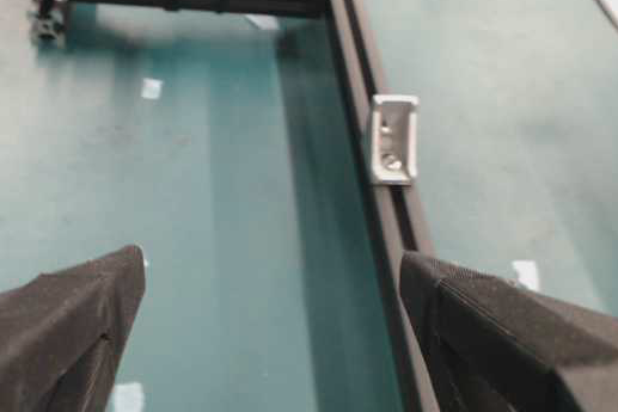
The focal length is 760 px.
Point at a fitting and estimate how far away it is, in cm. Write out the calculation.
Location: (393, 139)
Edge pixels: (391, 185), (394, 95)
Apparent size = sqrt((394 - 391)**2 + (185 - 95)**2) = 90 px
Real size ~ 3.9 cm
Depth = focal length * real size / apparent size = 760 * 3.9 / 90 = 32.9 cm
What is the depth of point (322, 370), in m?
0.301
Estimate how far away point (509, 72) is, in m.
0.466
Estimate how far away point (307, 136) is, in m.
0.401
